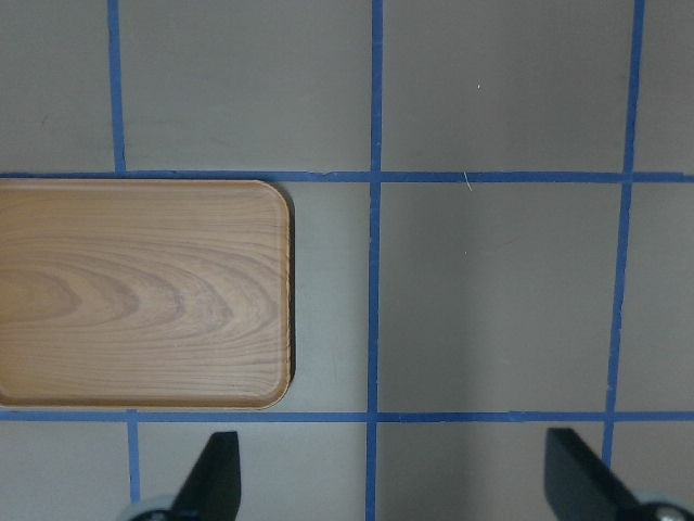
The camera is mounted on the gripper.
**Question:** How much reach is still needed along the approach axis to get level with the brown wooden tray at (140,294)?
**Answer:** 331 mm

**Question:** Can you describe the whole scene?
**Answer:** The view looks down on a grey surface divided into a grid by blue lines. A brown tray with a wood-grain pattern and rounded corners sits on the left, partly cut off by the edge of the photo, and it looks empty. Two dark gripper fingers reach in from the bottom, with nothing held between them.

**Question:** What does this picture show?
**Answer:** A brown wood-grain tray lies on a grey surface marked with a grid of blue lines, with two dark gripper fingers at the bottom edge.

